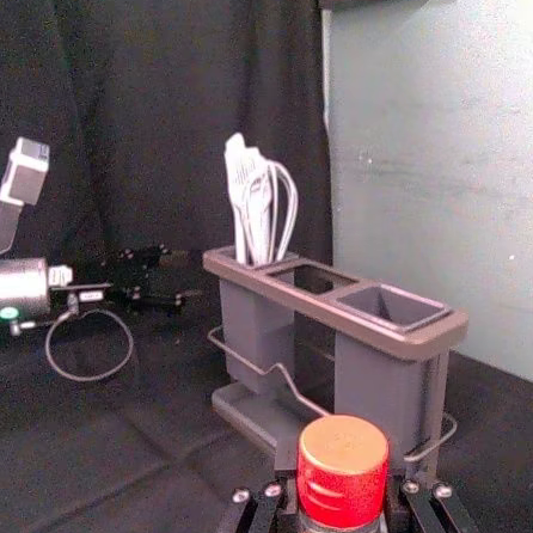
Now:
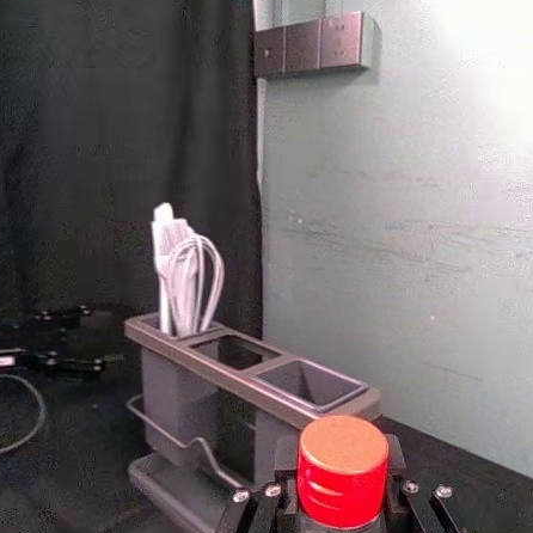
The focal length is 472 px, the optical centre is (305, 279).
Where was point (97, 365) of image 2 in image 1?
[178, 299]
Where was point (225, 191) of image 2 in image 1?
[292, 133]
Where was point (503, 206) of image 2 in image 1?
out of view
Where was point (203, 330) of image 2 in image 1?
[279, 260]
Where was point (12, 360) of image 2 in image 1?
[102, 295]
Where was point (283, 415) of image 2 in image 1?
[365, 337]
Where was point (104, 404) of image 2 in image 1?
[185, 339]
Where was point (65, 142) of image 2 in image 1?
[136, 89]
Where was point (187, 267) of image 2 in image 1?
[260, 196]
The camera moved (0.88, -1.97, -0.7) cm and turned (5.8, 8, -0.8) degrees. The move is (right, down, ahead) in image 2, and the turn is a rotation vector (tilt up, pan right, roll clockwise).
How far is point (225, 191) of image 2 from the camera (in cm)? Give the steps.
Match in image 1: (292, 133)
Lens distortion: small
With the camera's turn undone = (292, 133) rotated by (-5.8, -8, 0.8) degrees = (228, 182)
Parallax in y = 182 - 191 = -9 px, too small to triangulate
Estimated depth ≈ 98.9 cm
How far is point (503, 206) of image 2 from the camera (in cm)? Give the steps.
Match in image 1: out of view, so can't triangulate
Estimated depth ≈ 72.5 cm
